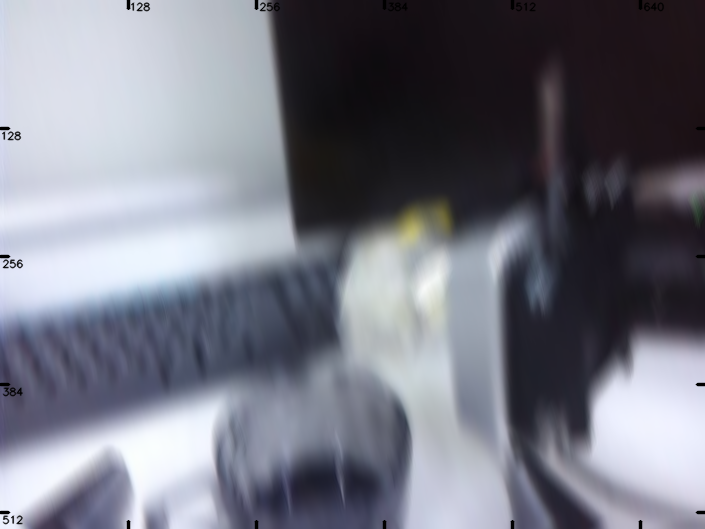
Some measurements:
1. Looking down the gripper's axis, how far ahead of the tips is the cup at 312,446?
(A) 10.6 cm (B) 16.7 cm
(A) 10.6 cm
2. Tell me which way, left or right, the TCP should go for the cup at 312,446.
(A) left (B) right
(A) left
